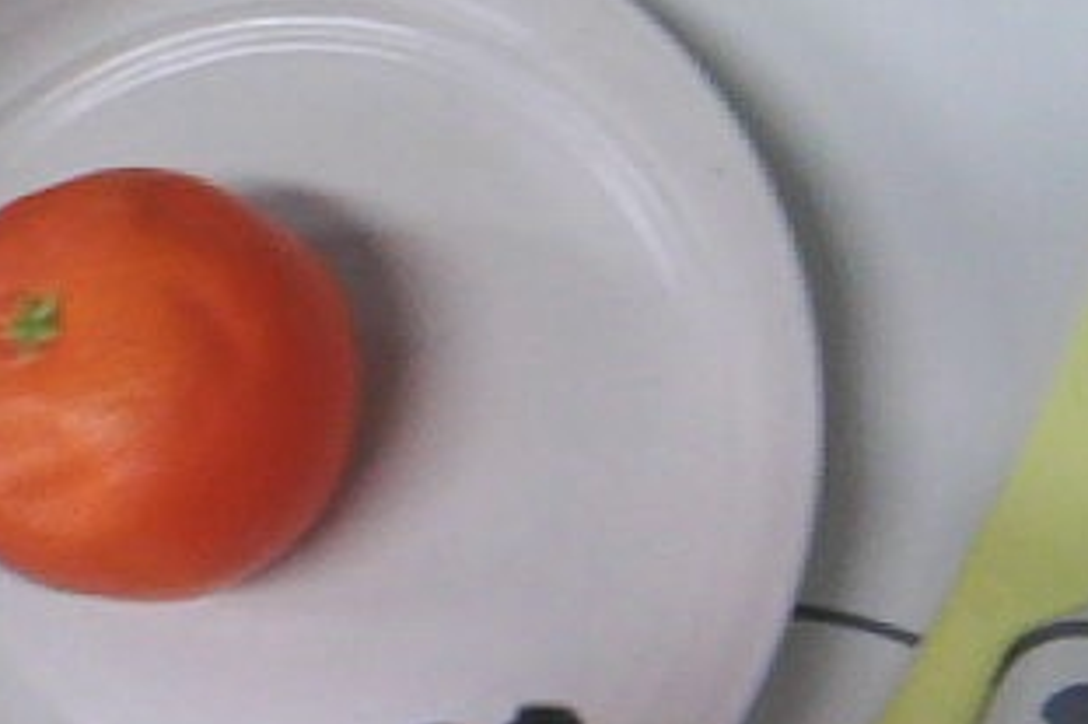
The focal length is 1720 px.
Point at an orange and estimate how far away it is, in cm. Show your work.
Location: (138, 358)
Edges: (136, 169), (136, 596)
Apparent size = 596 - 169 = 427 px
True size ~ 6.6 cm
Depth = focal length * true size / apparent size = 1720 * 6.6 / 427 = 26.6 cm
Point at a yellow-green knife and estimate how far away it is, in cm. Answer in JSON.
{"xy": [1058, 543], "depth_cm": 27.2}
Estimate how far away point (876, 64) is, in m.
0.303
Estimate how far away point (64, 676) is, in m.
0.302
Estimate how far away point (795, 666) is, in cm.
27.8
